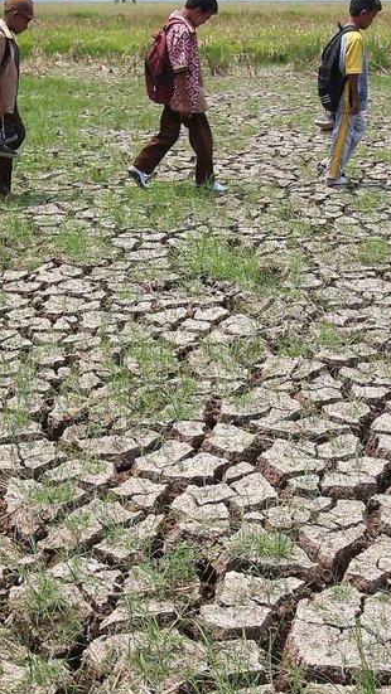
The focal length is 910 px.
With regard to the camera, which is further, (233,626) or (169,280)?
(169,280)

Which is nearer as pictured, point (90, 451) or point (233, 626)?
point (233, 626)

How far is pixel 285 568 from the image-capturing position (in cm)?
270

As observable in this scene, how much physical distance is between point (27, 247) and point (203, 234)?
3.88 ft

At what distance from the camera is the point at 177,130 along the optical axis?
7008 millimetres

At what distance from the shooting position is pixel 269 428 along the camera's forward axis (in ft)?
11.6

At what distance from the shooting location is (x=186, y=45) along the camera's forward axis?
6.39 m

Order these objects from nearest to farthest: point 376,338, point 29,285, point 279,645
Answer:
1. point 279,645
2. point 376,338
3. point 29,285

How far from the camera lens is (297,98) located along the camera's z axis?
43.9ft

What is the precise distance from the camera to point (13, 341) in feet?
14.6

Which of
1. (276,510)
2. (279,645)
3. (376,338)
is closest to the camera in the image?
(279,645)

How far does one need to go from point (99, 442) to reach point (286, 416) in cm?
76

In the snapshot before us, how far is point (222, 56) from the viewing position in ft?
58.5

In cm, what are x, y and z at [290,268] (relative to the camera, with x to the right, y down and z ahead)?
(57, -47, 548)

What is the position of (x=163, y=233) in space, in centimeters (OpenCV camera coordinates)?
(-22, -78, 626)

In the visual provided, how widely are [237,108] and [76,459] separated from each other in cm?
983

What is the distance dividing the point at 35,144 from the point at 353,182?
3520mm

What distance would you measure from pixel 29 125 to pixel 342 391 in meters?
7.76

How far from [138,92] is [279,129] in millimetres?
4063

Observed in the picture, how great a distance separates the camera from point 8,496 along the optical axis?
3126mm

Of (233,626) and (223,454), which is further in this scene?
(223,454)

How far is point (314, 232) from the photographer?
20.7ft

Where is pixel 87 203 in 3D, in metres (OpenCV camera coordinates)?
(-0.84, -1.12, 7.10)
